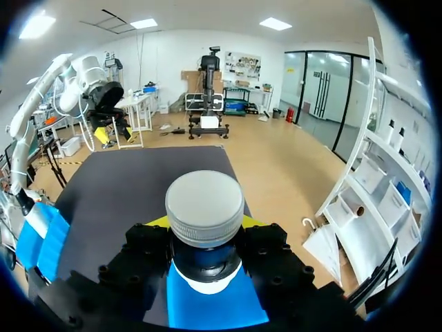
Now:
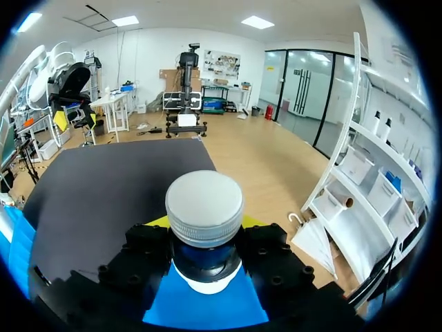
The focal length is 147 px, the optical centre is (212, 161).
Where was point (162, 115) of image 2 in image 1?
[185, 116]
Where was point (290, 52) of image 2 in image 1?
[309, 54]
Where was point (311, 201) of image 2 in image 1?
[325, 207]
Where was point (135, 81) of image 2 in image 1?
[157, 82]
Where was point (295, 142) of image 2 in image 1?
[315, 146]
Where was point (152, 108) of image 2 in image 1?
[174, 109]
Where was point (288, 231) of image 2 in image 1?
[299, 235]
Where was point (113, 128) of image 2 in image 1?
[137, 128]
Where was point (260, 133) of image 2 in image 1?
[280, 136]
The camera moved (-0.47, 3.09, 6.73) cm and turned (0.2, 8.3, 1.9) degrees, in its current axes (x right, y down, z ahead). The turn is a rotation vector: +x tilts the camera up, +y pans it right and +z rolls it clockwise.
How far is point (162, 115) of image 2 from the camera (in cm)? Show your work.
In image 1: (185, 116)
Lens distortion: too large to triangulate
Depth by eye ~ 329.3 cm
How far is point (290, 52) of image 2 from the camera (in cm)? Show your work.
In image 1: (309, 54)
Lens distortion: too large to triangulate
Depth by eye ~ 280.6 cm
